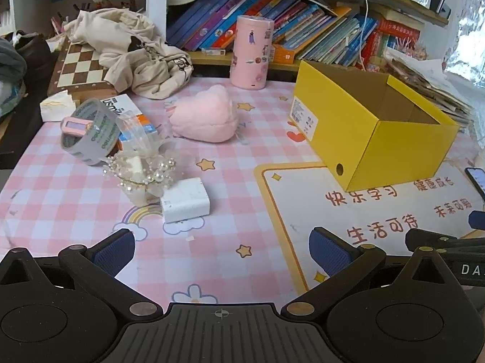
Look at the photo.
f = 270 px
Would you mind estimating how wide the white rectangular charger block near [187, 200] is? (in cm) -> 5.1 cm.
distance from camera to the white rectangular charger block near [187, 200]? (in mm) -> 284 mm.
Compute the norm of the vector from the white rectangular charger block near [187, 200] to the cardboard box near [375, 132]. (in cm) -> 23.8 cm.
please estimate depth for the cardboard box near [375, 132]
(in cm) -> 29.1 cm.
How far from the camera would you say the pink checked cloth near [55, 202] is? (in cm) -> 29.0 cm.
